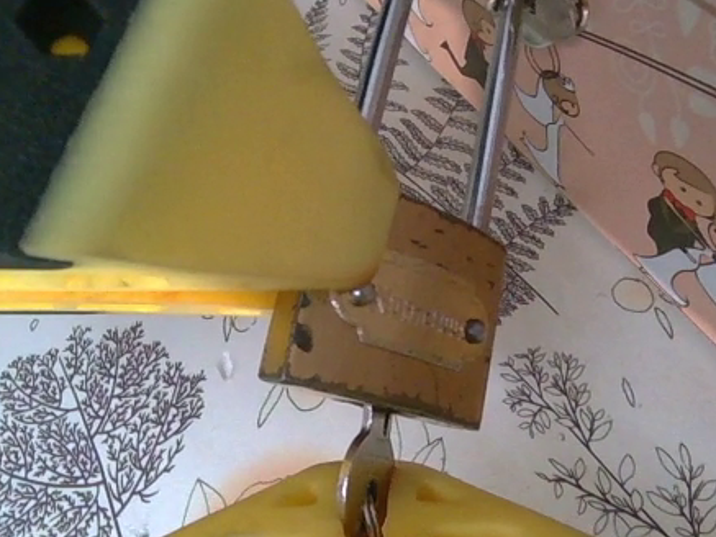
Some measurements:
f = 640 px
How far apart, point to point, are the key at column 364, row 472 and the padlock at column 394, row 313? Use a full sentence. Measured in 3D, the distance from the key at column 364, row 472 to the padlock at column 394, row 313 is 0.9 inches.
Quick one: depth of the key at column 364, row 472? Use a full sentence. Relative to the camera, the key at column 364, row 472 sits at a depth of 3.2 inches.
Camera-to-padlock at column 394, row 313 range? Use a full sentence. The depth of the padlock at column 394, row 313 is 3.0 inches.
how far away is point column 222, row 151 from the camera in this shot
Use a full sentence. The depth of point column 222, row 151 is 2.2 inches.
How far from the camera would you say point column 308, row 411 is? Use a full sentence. The camera depth at point column 308, row 411 is 5.5 inches.
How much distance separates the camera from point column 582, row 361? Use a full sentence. Point column 582, row 361 lies at roughly 5.2 inches from the camera.
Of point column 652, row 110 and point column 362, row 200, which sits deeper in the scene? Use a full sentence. Between point column 652, row 110 and point column 362, row 200, the more distant from the lens is point column 652, row 110.
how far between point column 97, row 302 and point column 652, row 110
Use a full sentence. Measured point to point, point column 97, row 302 and point column 652, row 110 are 3.4 inches apart.
